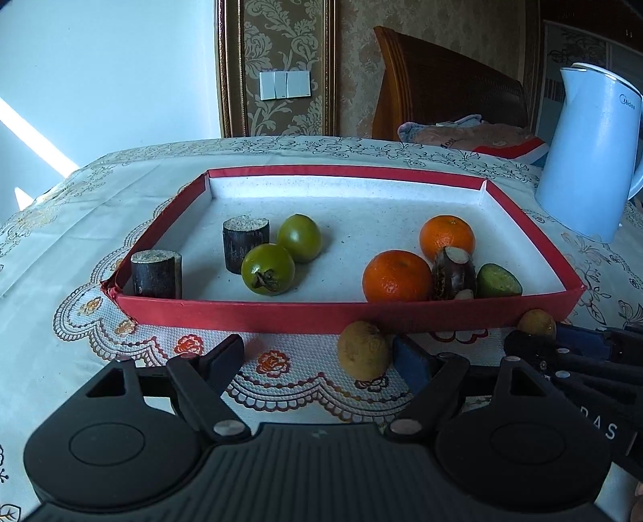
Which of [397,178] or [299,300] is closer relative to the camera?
[299,300]

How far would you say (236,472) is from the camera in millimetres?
45

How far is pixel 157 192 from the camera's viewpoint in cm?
34.1

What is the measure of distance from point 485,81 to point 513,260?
175.6cm

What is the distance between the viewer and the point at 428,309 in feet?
0.487

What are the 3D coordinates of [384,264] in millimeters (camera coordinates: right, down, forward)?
(38, -2, 171)

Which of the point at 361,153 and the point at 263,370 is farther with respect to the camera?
the point at 361,153

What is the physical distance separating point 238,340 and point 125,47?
2.836ft

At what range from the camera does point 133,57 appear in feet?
1.766

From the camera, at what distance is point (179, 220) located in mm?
246

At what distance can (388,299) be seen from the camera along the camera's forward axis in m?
0.164

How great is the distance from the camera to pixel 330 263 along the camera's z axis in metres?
0.223

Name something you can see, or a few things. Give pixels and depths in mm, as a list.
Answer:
- brown fruit (362, 355): 136 mm
- cloth-covered counter (80, 224): 284 mm

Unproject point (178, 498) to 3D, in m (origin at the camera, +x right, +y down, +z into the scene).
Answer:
(-0.024, 0.040, 0.036)

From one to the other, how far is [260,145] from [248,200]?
25.0 centimetres

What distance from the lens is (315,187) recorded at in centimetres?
30.4

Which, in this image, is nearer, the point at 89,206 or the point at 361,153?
the point at 89,206

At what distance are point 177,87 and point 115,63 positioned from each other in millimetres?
205
